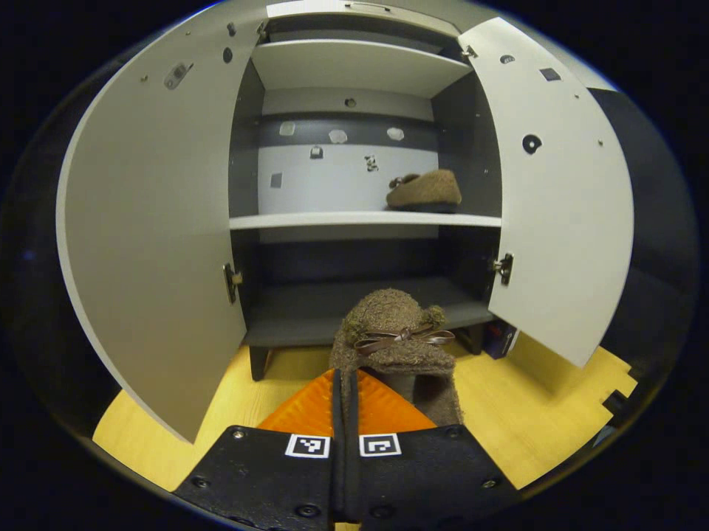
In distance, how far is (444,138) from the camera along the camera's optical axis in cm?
51.1

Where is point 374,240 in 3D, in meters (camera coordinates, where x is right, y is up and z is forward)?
(0.051, 0.075, 0.603)

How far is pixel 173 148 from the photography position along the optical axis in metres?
0.135

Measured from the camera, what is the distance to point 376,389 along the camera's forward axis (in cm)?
11.5

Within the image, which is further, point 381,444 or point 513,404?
point 513,404

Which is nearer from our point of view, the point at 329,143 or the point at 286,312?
the point at 286,312

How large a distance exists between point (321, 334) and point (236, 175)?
1.164 ft

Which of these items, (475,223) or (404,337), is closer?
(404,337)

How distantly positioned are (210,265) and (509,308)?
1.559ft

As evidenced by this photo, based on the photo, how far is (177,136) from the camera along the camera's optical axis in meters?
0.135

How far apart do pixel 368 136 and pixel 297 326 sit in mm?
541

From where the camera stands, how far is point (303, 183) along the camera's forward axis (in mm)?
556

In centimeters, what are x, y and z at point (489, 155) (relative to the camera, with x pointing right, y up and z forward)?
(26.7, 24.6, 36.1)

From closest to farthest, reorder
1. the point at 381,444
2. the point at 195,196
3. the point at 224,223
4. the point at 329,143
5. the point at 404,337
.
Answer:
the point at 381,444 < the point at 404,337 < the point at 195,196 < the point at 224,223 < the point at 329,143

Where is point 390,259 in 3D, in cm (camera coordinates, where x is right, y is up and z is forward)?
(9.6, 1.7, 62.7)

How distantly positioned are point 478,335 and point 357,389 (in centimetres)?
42.6

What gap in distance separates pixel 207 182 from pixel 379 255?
0.472m

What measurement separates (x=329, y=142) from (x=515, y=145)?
0.437 meters

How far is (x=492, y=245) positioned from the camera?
40.5 centimetres

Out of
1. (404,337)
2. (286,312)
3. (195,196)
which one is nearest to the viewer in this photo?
(404,337)

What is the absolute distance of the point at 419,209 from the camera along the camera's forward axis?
1.330ft

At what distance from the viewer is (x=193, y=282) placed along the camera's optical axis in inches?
7.73

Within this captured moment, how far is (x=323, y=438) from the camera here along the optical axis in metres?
0.063
